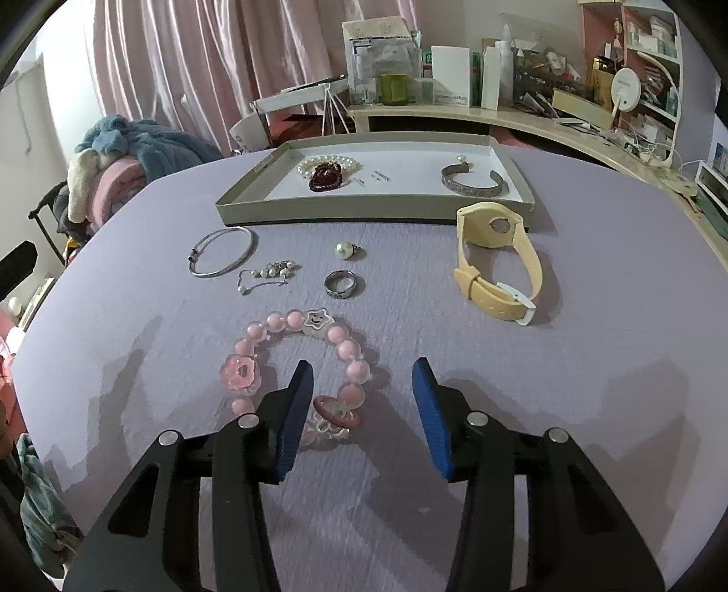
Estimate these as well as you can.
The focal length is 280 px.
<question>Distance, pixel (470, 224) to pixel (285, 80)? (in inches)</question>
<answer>around 43.8 in</answer>
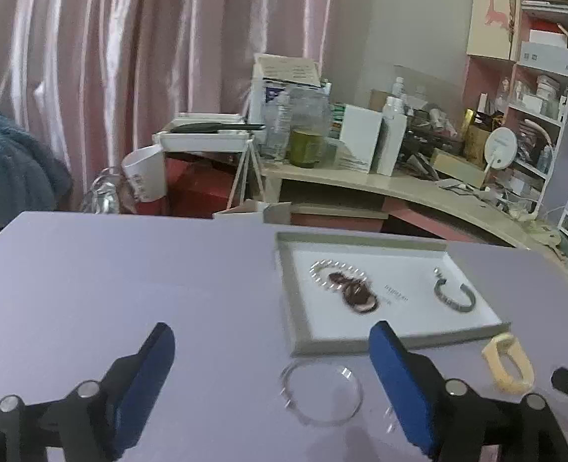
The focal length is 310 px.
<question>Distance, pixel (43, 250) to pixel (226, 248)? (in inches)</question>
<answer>around 10.9 in</answer>
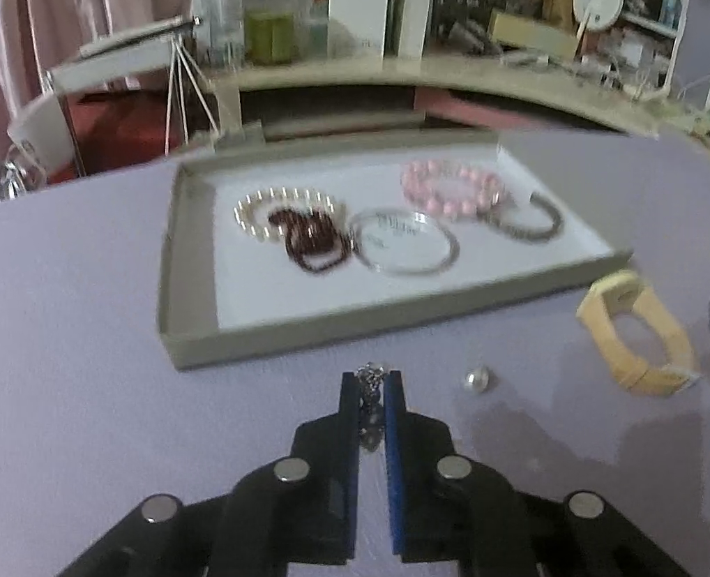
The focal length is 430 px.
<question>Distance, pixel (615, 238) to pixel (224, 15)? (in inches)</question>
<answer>around 25.4 in</answer>
